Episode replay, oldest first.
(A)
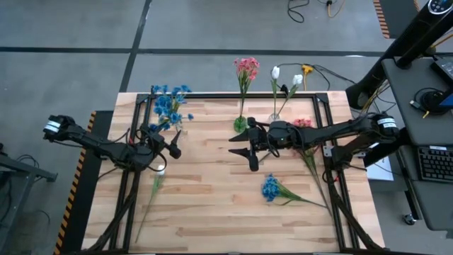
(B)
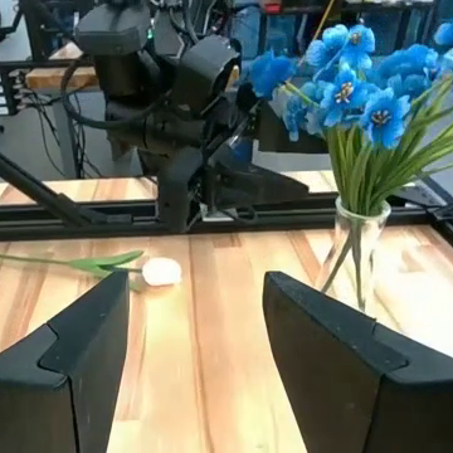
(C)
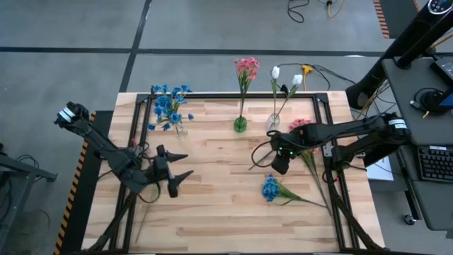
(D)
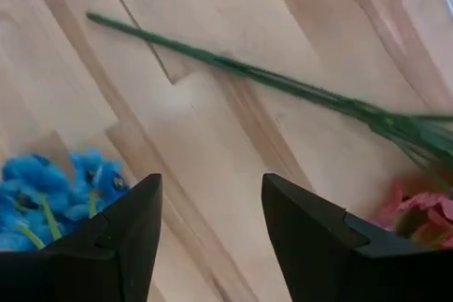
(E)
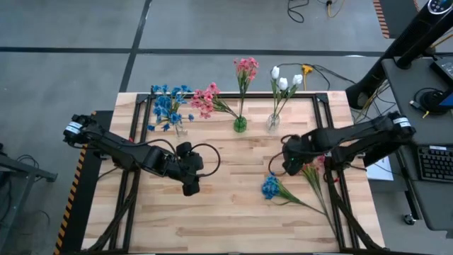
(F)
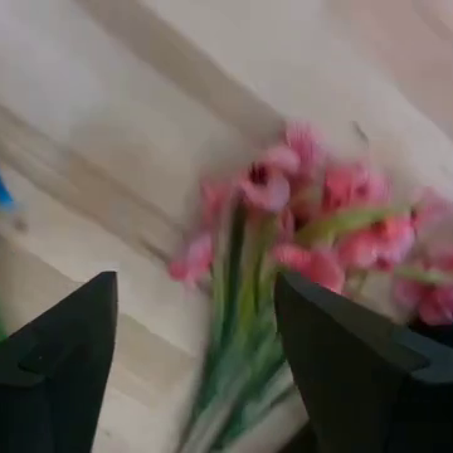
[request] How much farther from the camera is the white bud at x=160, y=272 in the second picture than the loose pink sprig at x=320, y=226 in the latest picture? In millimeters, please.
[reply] 334 millimetres.
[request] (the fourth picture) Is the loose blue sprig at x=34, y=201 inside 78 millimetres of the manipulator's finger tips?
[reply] No.
